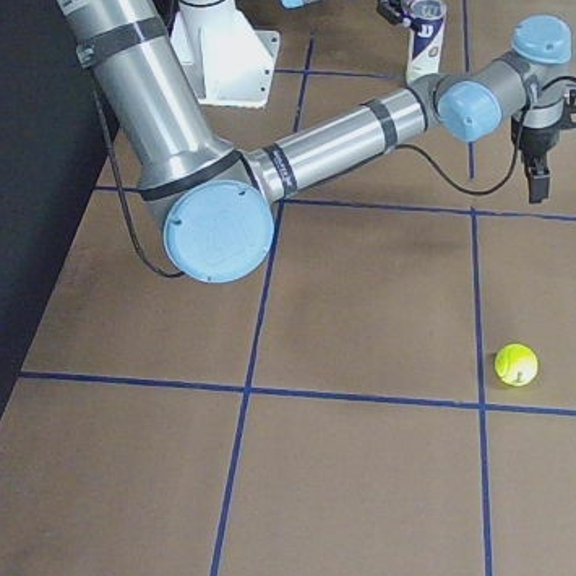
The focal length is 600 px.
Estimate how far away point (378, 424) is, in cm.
98.7
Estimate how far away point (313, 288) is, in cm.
113.3
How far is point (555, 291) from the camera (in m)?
1.131
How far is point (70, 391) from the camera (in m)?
1.018
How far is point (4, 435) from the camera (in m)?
0.978
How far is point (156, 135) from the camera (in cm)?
61.8
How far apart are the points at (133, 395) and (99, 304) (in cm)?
20.0
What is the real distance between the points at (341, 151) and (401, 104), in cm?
11.5
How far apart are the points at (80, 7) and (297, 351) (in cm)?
67.2
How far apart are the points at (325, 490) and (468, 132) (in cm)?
58.8
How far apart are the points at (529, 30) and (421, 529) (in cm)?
73.4
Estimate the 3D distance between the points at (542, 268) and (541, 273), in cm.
1.1
